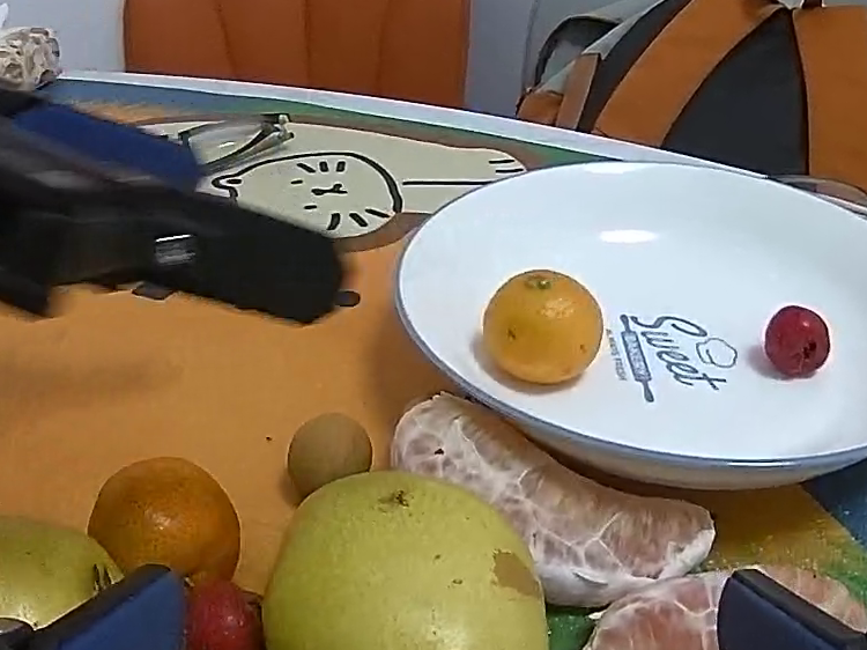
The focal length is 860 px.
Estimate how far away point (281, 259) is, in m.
0.154
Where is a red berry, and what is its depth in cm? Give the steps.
Location: (799, 332)
Edges: (797, 305), (797, 376)
Apparent size = 376 − 305 = 71 px
Real size ≈ 2.5 cm
Depth = focal length × real size / apparent size = 860 × 2.5 / 71 = 30.3 cm
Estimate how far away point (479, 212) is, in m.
0.347
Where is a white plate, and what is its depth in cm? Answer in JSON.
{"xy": [689, 259], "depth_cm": 35.8}
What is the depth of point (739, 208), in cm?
36.0
